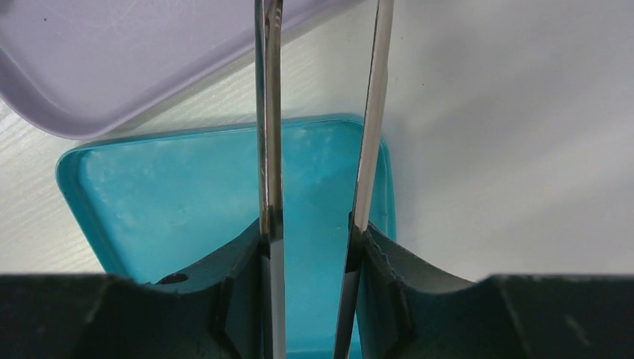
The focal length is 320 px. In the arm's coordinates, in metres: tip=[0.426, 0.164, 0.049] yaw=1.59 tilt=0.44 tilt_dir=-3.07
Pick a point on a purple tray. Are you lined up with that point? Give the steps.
Purple tray: pixel (99, 57)
Going straight down, the gripper lands at: (314, 182)
Offset right in the image ~ -0.105 m
Offset up in the image ~ 0.066 m
Image right, in the arm's axes = (cos(yaw), sin(yaw)) = (cos(1.59), sin(1.59)) = (-0.019, 1.000)
Image up, in the arm's axes = (-sin(yaw), cos(yaw)) = (-1.000, -0.019)
Move = offset right * image right + offset up * image up = -0.105 * (-0.019, 1.000) + 0.066 * (-1.000, -0.019) = (-0.064, -0.106) m
Goal = tip + move = (0.426, 0.164) + (-0.064, -0.106) = (0.362, 0.058) m
Distance to move = sqrt((-0.064)**2 + (-0.106)**2) = 0.124 m
Lined up (within 0.02 m)? 0.124 >= 0.02, so no
